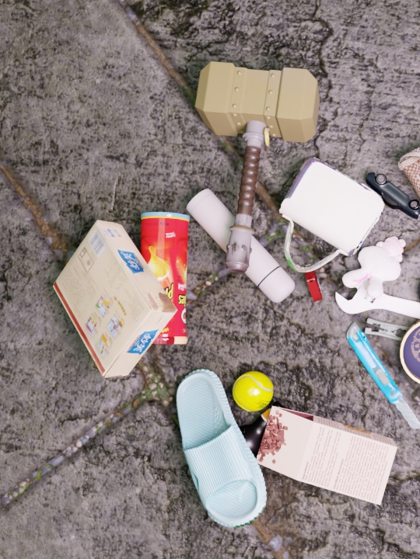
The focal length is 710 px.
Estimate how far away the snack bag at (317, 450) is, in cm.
114.8
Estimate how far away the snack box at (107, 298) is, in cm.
114.6
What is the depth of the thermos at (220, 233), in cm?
119.3
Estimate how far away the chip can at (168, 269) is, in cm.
118.5
